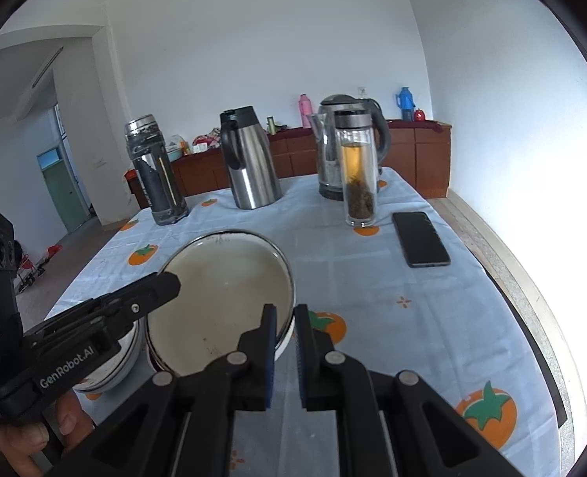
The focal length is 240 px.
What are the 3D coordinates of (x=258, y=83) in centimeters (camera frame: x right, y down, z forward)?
(-34.2, -164.2, 214.2)

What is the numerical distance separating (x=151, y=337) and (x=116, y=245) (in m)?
0.67

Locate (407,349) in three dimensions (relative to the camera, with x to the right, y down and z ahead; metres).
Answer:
(0.127, 0.120, 0.223)

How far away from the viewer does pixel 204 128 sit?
2.45 m

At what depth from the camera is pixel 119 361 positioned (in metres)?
0.21

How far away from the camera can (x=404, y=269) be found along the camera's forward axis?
1.086 feet

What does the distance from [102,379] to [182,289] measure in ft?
0.64

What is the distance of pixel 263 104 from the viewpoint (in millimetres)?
2272

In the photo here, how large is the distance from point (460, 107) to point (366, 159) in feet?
6.69

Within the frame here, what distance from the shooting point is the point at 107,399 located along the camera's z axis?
19.3 centimetres

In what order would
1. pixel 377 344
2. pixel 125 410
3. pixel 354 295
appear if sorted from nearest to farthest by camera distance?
pixel 125 410 < pixel 377 344 < pixel 354 295

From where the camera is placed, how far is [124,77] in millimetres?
2021

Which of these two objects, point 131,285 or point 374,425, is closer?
point 374,425

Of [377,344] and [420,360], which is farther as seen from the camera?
[377,344]

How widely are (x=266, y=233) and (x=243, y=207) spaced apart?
0.17 meters

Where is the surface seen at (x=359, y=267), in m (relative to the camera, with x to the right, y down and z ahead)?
(0.101, 0.043, 0.354)

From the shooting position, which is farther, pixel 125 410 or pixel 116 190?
pixel 116 190

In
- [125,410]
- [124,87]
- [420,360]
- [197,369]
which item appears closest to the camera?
[125,410]

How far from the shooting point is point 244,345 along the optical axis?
3.39 inches

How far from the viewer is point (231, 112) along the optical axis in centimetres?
49.3

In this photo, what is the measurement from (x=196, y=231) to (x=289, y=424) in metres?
0.49

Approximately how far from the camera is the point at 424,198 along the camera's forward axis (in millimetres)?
2235

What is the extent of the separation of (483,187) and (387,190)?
1.62 m
